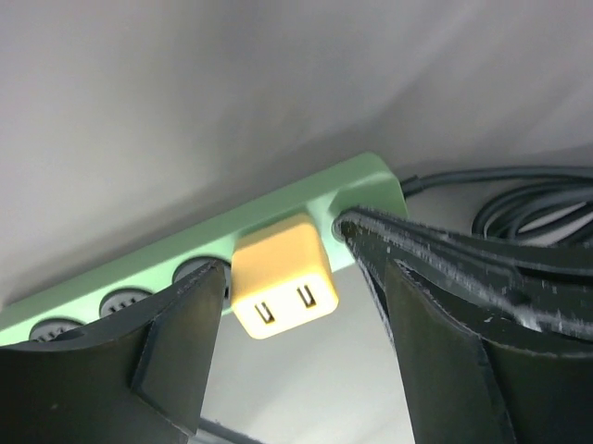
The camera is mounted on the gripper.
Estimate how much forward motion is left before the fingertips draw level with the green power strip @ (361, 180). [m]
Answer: approximately 0.049 m
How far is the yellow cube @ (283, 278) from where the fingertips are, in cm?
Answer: approximately 1.3 cm
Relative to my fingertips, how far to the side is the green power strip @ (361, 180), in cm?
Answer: 2.8 cm to the right
